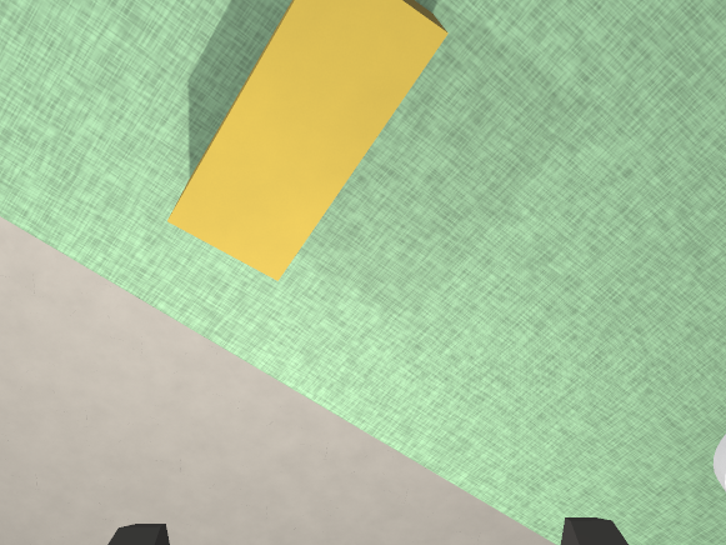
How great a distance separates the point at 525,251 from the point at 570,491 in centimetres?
20.5

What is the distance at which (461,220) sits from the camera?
39.5cm

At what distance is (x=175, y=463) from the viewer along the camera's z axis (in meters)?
1.476

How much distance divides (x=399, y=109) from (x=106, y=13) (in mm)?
152

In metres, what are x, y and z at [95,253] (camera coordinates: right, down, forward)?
(-0.154, -0.011, 0.398)

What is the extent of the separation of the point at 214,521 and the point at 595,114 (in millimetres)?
1439

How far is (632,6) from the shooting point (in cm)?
34.1

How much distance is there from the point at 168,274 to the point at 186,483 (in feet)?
4.007

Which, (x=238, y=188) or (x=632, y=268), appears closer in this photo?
(x=238, y=188)

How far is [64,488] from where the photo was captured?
150.1cm

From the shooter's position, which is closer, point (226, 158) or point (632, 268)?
point (226, 158)

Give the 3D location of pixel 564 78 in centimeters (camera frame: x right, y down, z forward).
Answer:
(10.5, -10.1, 35.7)

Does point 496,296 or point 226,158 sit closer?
point 226,158

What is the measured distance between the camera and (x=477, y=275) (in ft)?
1.353

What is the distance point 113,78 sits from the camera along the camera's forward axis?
13.79 inches

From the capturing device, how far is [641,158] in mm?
380

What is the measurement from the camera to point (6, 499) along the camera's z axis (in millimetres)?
1512
